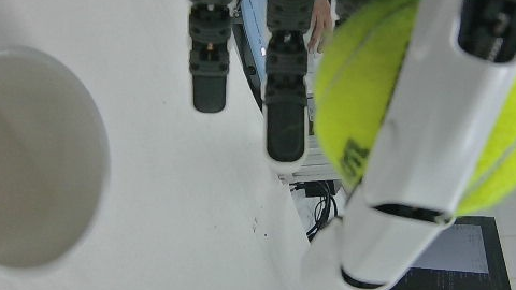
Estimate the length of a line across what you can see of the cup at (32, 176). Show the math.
Real span: about 9.1 cm
Opposite edges: (32, 48), (32, 270)
Span in the image = 270 - 48 = 222 px
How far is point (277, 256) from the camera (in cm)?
69.5
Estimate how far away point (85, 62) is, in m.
0.367
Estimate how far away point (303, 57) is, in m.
0.189
